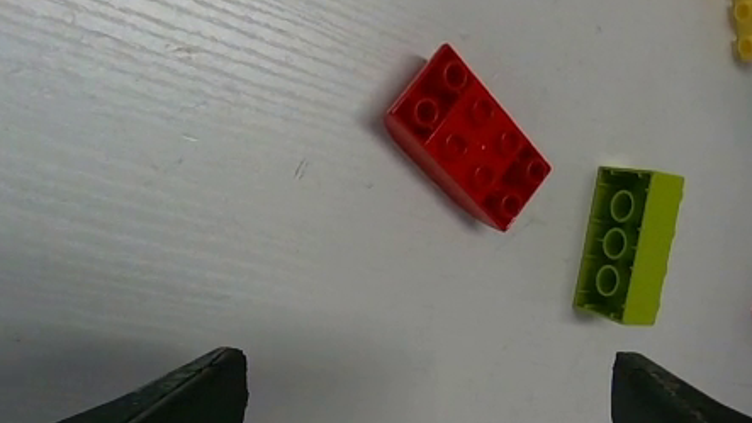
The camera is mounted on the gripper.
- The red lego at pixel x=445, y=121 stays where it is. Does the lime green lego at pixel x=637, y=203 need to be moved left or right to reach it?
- left
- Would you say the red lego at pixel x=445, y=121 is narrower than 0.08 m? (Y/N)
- Y
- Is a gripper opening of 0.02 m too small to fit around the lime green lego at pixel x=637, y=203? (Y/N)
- Y
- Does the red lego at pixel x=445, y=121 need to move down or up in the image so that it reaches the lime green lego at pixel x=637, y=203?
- down
